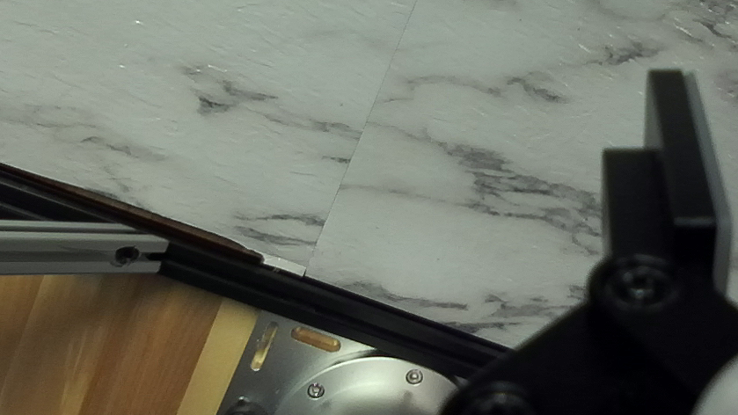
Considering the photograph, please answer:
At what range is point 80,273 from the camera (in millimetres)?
512

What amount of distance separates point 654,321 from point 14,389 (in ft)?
1.783

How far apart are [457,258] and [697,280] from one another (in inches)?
17.59

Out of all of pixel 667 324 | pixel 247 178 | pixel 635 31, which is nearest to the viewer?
pixel 667 324

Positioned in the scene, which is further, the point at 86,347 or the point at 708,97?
the point at 86,347

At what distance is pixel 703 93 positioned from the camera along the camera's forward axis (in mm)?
507

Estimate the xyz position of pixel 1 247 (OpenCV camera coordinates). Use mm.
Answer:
(-165, 16, 480)

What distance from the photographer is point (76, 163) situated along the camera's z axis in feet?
1.773

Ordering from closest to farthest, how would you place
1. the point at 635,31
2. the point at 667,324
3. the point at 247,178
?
the point at 667,324 < the point at 635,31 < the point at 247,178

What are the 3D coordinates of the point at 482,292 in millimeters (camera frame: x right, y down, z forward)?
(67, 50, 550)

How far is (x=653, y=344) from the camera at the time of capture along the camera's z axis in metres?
0.093

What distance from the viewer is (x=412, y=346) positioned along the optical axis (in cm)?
55.7

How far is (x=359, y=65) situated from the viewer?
514mm

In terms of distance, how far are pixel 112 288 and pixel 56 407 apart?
78mm

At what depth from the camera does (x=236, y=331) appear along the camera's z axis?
1.858 feet

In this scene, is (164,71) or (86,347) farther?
(86,347)

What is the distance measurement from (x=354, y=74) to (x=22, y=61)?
16.8cm

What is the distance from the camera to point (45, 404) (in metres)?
0.587

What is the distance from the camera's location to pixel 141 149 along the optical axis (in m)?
0.536

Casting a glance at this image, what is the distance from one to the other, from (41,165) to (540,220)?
0.884 ft

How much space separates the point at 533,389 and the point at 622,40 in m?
0.436

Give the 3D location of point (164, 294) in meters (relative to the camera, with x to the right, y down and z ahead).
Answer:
(-0.109, 0.047, 0.563)
